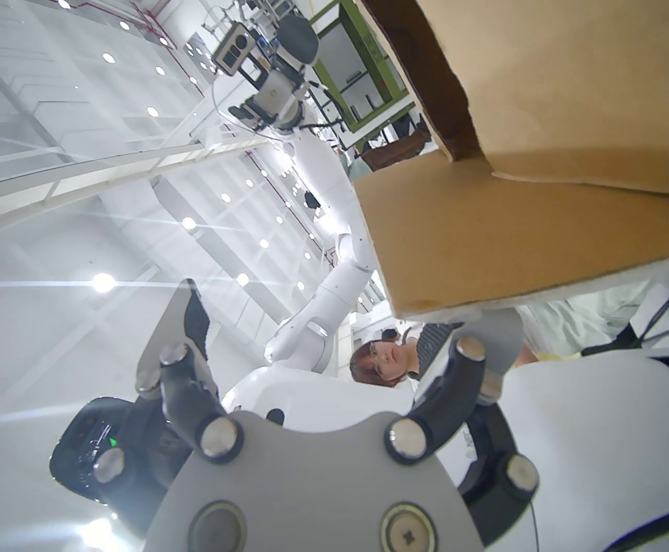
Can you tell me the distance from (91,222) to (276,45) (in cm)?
506.2

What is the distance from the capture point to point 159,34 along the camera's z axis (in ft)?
17.45

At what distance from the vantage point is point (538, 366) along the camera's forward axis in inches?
11.51

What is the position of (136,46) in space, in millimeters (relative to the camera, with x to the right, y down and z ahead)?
(-4046, -4703, 4897)

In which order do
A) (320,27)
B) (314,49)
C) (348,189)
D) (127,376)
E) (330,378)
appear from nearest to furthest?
(314,49), (330,378), (348,189), (320,27), (127,376)

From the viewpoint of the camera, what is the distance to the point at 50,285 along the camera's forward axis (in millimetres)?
3040

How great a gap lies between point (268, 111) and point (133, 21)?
8032 mm

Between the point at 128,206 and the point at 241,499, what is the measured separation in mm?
5521

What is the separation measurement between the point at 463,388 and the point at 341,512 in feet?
0.14

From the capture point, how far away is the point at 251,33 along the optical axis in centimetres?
34.9

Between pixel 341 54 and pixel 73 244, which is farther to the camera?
pixel 73 244

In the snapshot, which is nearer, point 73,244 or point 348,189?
point 348,189

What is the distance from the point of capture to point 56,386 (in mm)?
2708

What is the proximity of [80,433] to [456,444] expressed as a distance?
1.893ft

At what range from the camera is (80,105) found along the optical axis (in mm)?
3481

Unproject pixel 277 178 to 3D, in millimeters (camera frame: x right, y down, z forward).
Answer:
(-1399, -2496, 7136)

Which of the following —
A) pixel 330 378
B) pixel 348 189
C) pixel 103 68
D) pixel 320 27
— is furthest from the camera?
pixel 103 68

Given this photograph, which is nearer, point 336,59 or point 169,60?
point 336,59

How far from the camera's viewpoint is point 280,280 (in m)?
6.17

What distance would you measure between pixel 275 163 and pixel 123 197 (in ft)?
12.95

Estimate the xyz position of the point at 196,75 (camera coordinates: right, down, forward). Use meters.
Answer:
(-3.121, -4.610, 5.762)

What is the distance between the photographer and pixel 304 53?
29.9 cm

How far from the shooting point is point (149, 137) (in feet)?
14.88
